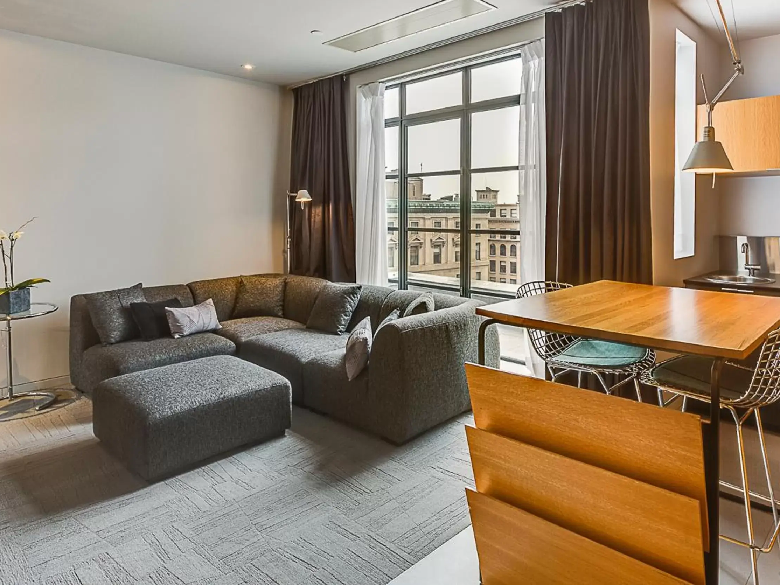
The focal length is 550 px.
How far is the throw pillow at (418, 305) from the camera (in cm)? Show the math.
Edge pixels: (401, 315), (435, 308)
True size ~ 23.5 cm
Apparent size = sqrt((435 - 401)**2 + (315 - 308)**2) = 35 px
Depth = focal length * true size / apparent size = 550 * 23.5 / 35 = 369.3 cm
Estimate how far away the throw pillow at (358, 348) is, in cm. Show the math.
Edge pixels: (365, 317), (350, 380)
True size ~ 40.1 cm
Apparent size = sqrt((365 - 350)**2 + (380 - 317)**2) = 65 px
Depth = focal length * true size / apparent size = 550 * 40.1 / 65 = 339.3 cm
